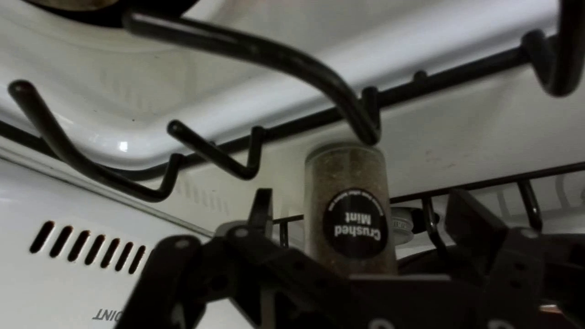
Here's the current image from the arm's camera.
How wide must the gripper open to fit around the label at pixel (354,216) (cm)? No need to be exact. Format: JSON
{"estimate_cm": 3}
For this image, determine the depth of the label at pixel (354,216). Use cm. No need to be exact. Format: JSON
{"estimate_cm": 14}
